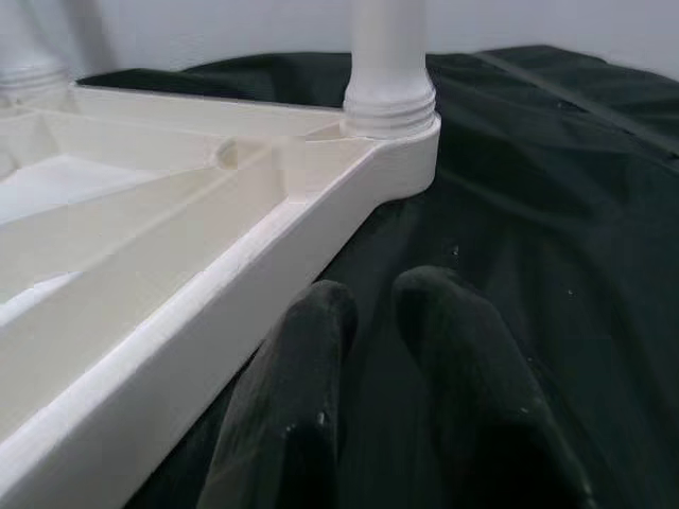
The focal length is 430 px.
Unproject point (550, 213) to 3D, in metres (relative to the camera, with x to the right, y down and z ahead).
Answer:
(0.090, -0.015, 0.185)

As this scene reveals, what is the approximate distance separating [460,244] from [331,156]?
0.070 meters

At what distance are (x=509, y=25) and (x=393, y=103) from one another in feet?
1.151

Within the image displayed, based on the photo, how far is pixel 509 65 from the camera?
414mm

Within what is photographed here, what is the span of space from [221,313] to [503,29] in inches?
17.94

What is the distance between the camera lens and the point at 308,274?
0.561 ft

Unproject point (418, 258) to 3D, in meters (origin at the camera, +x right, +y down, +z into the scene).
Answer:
(0.031, 0.004, 0.172)

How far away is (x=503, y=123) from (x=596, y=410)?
0.675 feet

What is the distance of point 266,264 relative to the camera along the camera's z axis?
0.459ft

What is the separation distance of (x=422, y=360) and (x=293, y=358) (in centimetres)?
3.1

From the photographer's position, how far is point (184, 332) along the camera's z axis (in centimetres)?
11.0

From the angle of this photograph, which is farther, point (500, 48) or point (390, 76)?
point (500, 48)

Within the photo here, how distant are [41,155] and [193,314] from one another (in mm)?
256

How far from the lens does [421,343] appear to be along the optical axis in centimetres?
8.5

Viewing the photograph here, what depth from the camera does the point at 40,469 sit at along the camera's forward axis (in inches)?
3.15

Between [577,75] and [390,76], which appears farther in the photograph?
[577,75]

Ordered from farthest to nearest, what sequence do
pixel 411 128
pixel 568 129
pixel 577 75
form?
1. pixel 577 75
2. pixel 568 129
3. pixel 411 128

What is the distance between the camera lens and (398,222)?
0.619 ft

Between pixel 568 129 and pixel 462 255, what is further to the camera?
pixel 568 129

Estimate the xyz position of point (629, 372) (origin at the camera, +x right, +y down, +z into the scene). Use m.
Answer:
(0.077, 0.033, 0.115)

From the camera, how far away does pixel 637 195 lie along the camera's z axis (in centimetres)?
19.2

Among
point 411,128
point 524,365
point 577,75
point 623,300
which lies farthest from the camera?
point 577,75

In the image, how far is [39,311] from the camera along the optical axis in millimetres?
114
